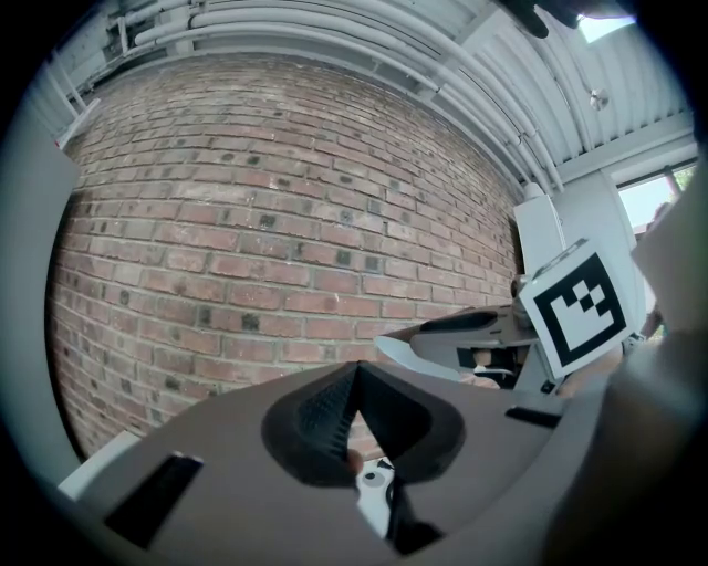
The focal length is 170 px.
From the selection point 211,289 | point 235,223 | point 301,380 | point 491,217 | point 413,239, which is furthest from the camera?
point 491,217

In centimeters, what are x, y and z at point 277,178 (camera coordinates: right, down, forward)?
(-20.4, -27.0, 36.8)

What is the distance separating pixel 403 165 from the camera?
0.542 metres

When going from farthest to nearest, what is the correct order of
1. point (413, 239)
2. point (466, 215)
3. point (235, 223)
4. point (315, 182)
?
point (466, 215) → point (413, 239) → point (315, 182) → point (235, 223)

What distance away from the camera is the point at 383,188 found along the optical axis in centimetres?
49.0

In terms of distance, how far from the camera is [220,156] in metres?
0.312

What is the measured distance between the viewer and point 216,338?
0.284 metres

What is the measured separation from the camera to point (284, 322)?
34.5cm

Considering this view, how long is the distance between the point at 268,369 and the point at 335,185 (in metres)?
0.498

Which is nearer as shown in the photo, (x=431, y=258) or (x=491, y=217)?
(x=431, y=258)

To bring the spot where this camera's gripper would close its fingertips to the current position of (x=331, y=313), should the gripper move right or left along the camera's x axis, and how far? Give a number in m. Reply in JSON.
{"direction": "left", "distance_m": 0.065}

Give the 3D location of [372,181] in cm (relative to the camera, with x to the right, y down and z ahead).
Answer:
(5.2, -31.7, 47.6)

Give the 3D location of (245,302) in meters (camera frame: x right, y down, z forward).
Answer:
(-0.237, 0.042, 0.318)

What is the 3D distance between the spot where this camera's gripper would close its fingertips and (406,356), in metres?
0.095

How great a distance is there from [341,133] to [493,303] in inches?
38.24

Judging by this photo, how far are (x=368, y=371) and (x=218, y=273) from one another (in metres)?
0.377

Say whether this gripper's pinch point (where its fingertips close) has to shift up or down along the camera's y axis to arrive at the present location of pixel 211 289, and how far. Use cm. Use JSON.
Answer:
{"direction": "up", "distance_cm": 3.9}

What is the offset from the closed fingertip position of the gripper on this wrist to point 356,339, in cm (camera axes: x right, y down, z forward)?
(-0.6, 8.9, 29.1)

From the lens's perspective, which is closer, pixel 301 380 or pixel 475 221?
pixel 301 380

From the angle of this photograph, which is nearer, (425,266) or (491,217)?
(425,266)

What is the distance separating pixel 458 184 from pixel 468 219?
7.73 inches

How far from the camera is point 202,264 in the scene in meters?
0.289

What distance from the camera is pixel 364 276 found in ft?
1.406

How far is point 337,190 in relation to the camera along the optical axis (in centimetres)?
42.8

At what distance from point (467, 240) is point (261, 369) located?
84.5 centimetres

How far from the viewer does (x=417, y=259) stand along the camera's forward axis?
1.655 feet

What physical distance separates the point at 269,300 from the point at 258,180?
303mm
